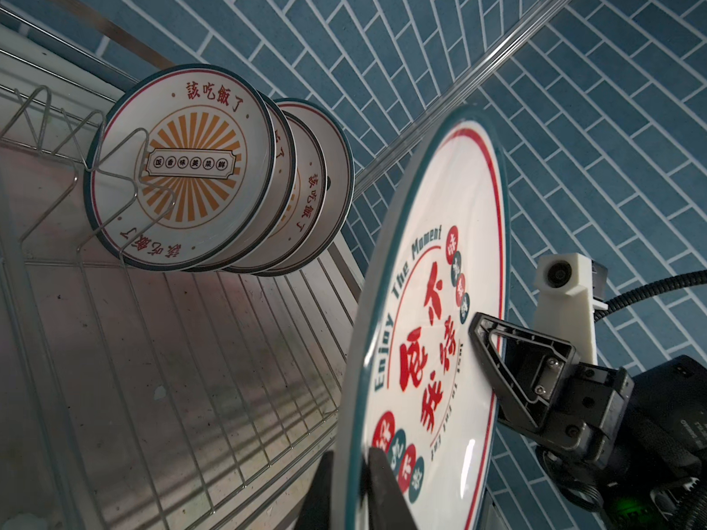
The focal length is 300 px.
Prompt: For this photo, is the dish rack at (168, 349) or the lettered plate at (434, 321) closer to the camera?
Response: Closer: the lettered plate

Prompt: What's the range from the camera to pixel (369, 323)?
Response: 0.069 m.

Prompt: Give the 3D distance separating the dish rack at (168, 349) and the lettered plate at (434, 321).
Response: They're about 0.251 m apart.

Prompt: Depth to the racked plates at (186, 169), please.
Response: I'd say 0.283 m.

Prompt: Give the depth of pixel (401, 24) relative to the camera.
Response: I'd say 0.580 m.

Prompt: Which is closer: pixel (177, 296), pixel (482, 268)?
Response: Looks like pixel (482, 268).

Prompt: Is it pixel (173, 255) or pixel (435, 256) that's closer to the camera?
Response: Pixel (435, 256) is closer to the camera.

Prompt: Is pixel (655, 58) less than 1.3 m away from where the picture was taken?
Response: Yes

